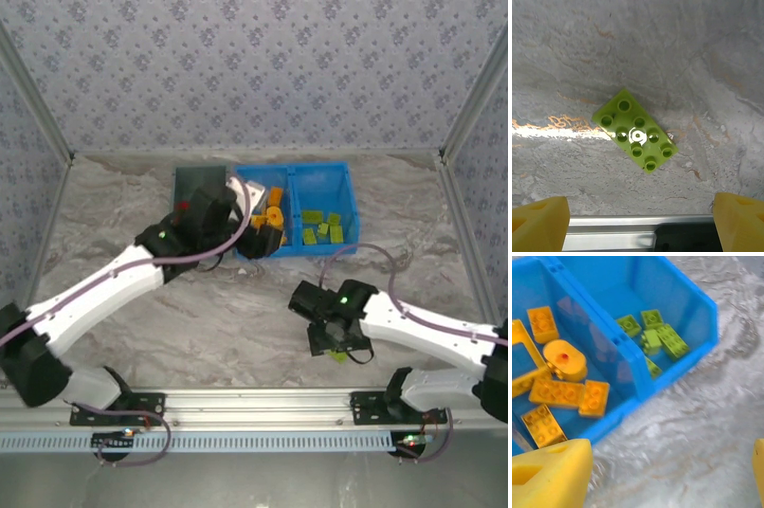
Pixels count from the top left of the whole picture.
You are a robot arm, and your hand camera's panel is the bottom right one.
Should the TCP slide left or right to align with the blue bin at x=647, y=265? Left.
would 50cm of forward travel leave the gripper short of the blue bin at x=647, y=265 No.
